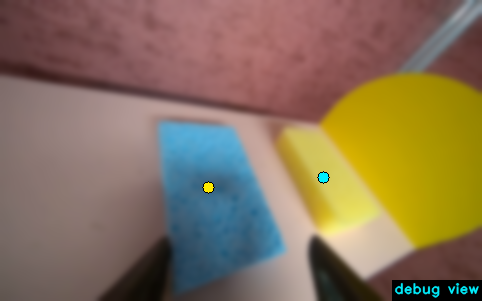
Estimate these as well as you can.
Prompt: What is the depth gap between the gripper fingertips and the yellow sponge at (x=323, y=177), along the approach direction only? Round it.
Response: Roughly 8 centimeters

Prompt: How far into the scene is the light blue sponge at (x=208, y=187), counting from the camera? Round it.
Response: Roughly 13 centimeters

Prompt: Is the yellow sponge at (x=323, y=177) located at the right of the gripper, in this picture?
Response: Yes

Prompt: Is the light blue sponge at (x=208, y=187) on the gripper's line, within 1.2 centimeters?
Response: No

